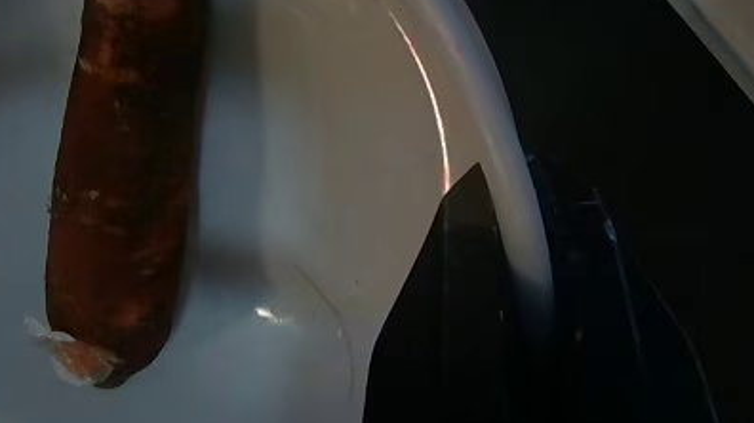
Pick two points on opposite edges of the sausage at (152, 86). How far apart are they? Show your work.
True size: about 2.3 cm
Opposite edges: (72, 80), (204, 91)
Apparent size = sqrt((204 - 72)^2 + (91 - 80)^2) = 132 px
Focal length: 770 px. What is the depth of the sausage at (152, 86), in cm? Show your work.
Distance from the camera = focal length * true size / apparent size = 770 * 2.3 / 132 = 13.4 cm
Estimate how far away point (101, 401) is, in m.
0.157
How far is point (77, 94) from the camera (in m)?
0.132
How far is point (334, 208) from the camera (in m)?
0.131
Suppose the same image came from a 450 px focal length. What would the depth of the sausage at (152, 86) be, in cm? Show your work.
Distance from the camera = focal length * true size / apparent size = 450 * 2.3 / 132 = 7.8 cm
